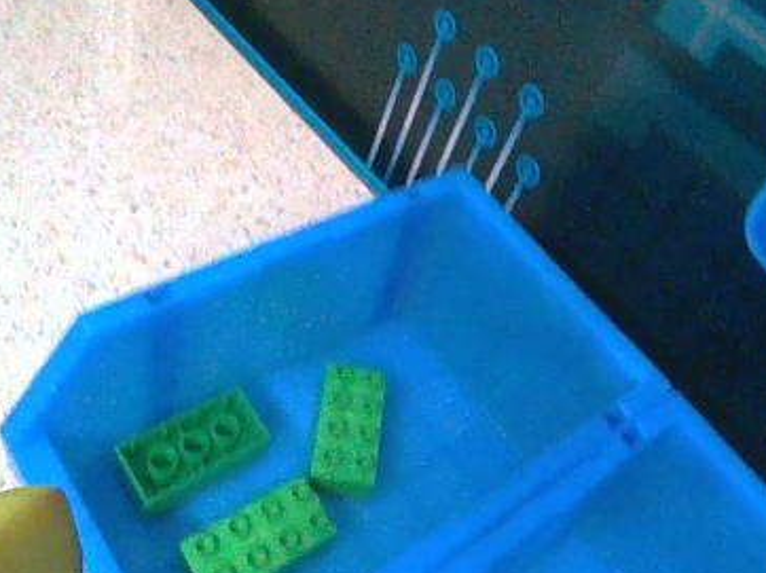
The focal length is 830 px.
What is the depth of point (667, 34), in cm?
39.2
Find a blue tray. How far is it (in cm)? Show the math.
Location: (559, 514)
Edges: (9, 445), (724, 445)
Size in the image = 724 - 9 = 715 px
Physical size ≈ 30.0 cm
Distance from the camera = focal length × physical size / size in the image = 830 × 30.0 / 715 = 34.8 cm
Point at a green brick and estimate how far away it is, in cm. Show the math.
Location: (193, 447)
Edges: (129, 483), (259, 417)
Size in the image = √((259 - 129)² + (483 - 417)²) = 146 px
Physical size ≈ 6.6 cm
Distance from the camera = focal length × physical size / size in the image = 830 × 6.6 / 146 = 37.5 cm
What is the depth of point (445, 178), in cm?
42.2
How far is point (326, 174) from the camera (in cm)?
55.9
